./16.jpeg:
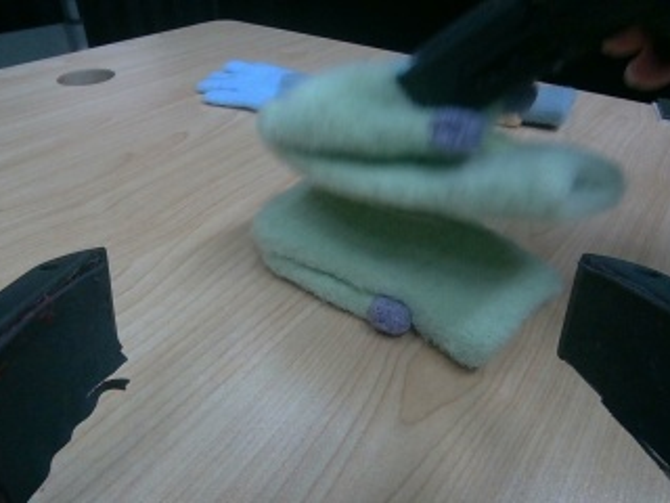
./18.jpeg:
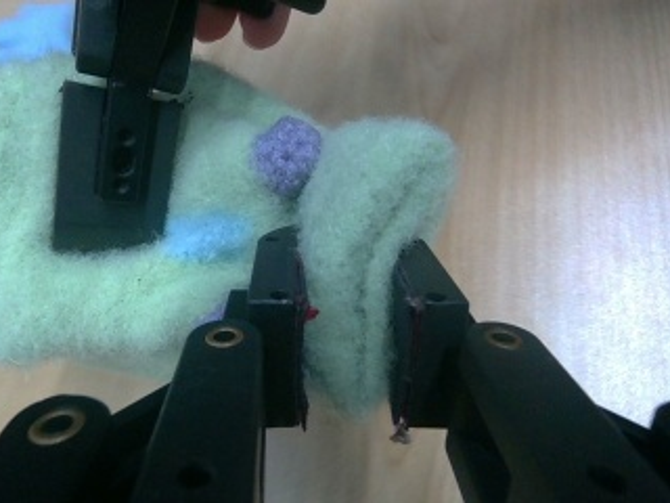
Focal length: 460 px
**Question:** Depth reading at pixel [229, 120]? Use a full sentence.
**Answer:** Measured from the camera, pixel [229, 120] is 10.3 cm away.

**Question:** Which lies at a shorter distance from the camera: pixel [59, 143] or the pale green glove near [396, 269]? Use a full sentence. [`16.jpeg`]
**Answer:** Between the pale green glove near [396, 269] and pixel [59, 143], the nearer to the camera turns out to be the pale green glove near [396, 269].

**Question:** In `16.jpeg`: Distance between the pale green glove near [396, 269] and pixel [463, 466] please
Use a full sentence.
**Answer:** A straight line from the pale green glove near [396, 269] to pixel [463, 466] would be 6.9 cm long.

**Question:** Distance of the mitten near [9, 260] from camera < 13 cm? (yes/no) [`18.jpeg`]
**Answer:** Yes.

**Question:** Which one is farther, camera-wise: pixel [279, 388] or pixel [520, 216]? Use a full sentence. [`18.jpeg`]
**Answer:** Seen from the camera, of pixel [279, 388] and pixel [520, 216] the further one is pixel [520, 216].

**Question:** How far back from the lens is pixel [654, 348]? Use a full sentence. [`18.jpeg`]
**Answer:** Pixel [654, 348] is at a depth of 14.0 cm.

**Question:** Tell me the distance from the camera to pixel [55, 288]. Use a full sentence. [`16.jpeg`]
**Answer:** The image puts pixel [55, 288] at a depth of 6.7 cm.

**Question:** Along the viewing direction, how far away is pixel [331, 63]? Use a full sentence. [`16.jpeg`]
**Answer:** Seen from the camera, pixel [331, 63] lies at a depth of 44.1 cm.

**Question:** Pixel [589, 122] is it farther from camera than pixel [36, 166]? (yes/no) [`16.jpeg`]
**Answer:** Yes.

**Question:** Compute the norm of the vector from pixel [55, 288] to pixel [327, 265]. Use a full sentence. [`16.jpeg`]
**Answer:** Taking depth into account, pixel [55, 288] and pixel [327, 265] are 11.6 cm apart.

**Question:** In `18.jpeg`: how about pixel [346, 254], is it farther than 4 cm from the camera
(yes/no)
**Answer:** Yes.

